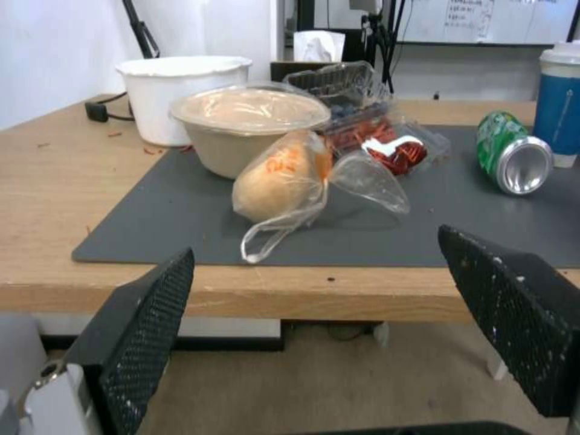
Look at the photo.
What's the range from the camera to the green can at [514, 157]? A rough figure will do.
Roughly 35cm.
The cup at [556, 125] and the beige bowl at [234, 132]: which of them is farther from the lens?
the cup
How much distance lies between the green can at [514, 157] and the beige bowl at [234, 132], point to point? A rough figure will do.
Straight line: 33cm.
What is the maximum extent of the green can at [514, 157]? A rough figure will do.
12cm or so.
